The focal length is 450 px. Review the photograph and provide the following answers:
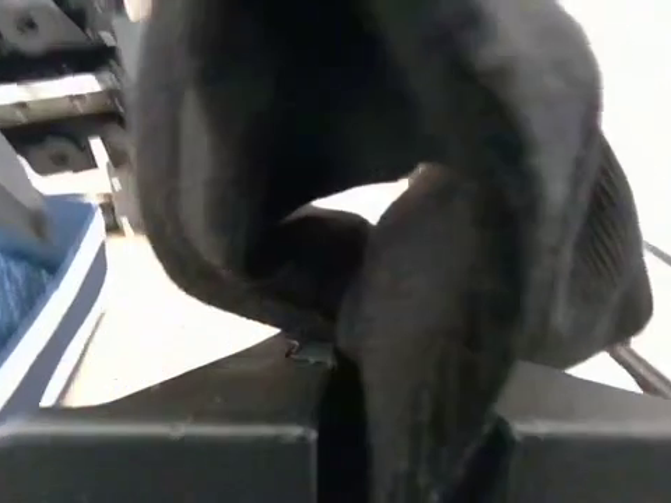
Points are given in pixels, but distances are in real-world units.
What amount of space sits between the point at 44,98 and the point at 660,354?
56.2 cm

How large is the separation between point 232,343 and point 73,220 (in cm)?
21.1

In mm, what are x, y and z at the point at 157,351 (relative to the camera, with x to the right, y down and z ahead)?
(-191, 107, 469)

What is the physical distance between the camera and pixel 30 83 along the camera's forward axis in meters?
0.164

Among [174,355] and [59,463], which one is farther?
[174,355]

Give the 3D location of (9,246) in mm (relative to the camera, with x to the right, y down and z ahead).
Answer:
(-336, -5, 436)

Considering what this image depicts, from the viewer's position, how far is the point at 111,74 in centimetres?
17.5

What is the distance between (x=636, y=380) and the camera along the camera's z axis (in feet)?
1.484

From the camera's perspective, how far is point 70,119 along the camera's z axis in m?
0.179

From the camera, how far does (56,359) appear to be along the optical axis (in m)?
0.395

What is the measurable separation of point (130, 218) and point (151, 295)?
146mm

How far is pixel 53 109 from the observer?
173 mm

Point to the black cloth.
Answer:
(415, 351)

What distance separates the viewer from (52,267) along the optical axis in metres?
0.432

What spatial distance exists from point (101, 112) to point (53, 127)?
0.021 m

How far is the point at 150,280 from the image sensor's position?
54.7 cm

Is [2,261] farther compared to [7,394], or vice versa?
[2,261]

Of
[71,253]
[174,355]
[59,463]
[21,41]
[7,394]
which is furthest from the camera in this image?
[174,355]
